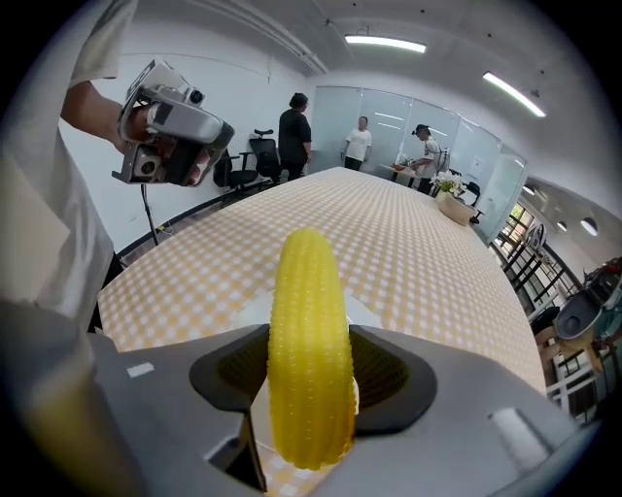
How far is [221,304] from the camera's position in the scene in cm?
14.7

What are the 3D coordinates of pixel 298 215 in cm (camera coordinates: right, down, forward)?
(-2.7, -7.9, 32.3)

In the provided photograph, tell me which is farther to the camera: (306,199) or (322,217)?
(306,199)

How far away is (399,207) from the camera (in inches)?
18.40

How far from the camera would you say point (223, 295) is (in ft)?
0.509

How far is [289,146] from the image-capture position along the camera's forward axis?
5.519 ft

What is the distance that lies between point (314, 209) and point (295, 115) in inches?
74.47

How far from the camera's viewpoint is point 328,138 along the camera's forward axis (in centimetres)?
299.4

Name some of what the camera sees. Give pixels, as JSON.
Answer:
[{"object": "planter", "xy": [451, 207]}]

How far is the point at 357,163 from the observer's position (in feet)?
8.824

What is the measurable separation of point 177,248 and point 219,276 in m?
0.112

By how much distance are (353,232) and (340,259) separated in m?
0.095

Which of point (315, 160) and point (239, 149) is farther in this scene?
point (315, 160)

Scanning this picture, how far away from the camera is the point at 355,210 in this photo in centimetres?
38.7

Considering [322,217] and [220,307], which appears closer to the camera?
[220,307]

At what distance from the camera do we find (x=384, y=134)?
2.453 metres

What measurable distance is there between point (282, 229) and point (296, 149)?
6.287 ft

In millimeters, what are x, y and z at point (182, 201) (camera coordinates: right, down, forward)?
(-1687, -652, 1509)
